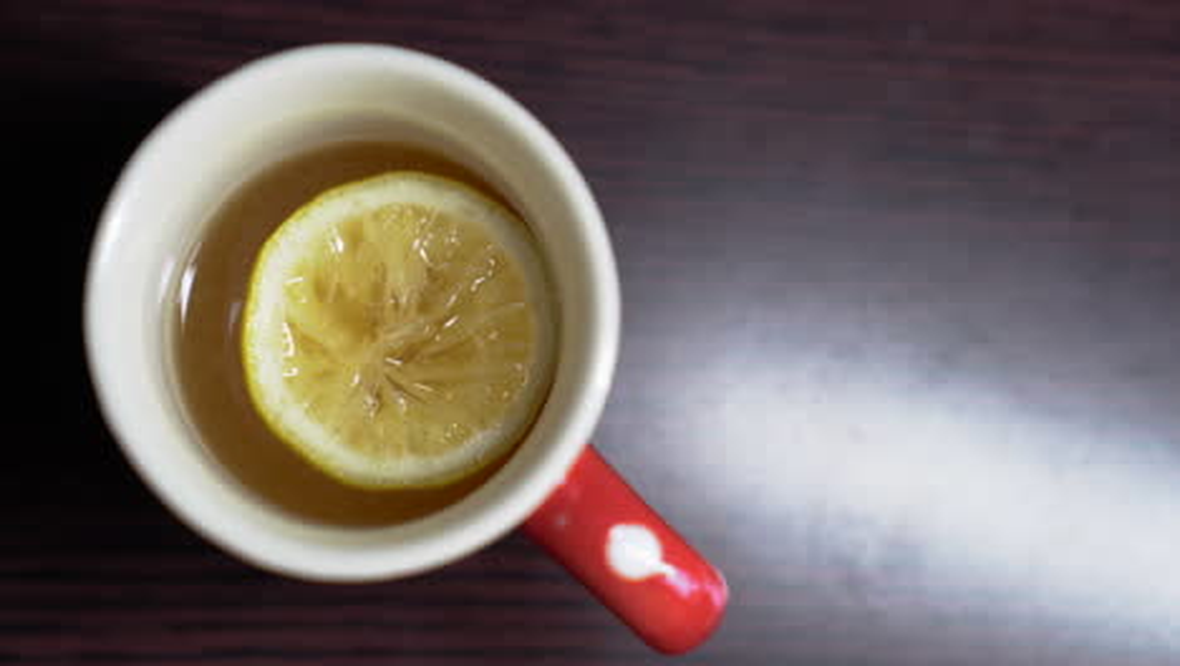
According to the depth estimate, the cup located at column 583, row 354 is 26 cm from the camera.
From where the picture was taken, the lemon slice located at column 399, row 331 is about 29 cm away.
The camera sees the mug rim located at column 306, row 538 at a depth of 25 cm.
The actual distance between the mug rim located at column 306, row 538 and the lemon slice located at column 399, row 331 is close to 5 cm.
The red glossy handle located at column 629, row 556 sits 26 cm from the camera.
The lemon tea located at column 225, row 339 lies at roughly 29 cm from the camera.
